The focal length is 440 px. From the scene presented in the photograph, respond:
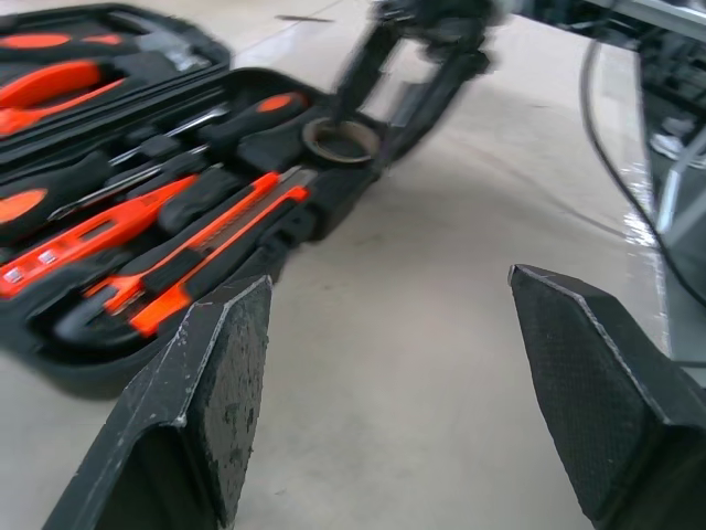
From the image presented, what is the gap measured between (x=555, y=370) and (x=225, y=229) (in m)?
0.176

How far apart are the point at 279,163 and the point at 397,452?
17.2cm

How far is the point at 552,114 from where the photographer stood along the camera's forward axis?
1.380ft

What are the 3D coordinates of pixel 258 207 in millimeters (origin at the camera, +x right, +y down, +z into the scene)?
(-51, -32, 234)

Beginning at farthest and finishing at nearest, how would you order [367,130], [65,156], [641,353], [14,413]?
[367,130], [65,156], [14,413], [641,353]

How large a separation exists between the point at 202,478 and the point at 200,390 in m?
0.013

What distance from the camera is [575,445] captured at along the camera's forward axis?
0.074 metres

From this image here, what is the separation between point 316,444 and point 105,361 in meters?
0.087

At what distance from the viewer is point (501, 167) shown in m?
0.337

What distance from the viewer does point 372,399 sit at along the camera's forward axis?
188mm

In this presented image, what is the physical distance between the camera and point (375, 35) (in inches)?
10.43

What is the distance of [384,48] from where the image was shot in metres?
0.270

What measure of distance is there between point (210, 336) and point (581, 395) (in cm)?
6.1

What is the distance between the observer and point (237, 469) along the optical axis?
7.4 cm

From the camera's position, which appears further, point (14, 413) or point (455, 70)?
point (455, 70)

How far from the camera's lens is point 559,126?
0.405 meters

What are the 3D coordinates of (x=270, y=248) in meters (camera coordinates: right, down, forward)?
(-0.042, -0.009, 0.217)

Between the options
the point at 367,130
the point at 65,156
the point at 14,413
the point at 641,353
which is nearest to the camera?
the point at 641,353

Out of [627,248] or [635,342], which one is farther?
[627,248]

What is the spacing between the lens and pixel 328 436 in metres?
0.174

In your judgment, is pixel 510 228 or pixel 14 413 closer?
pixel 14 413

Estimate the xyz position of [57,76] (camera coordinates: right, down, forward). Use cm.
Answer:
(-18.3, -11.7, 26.5)
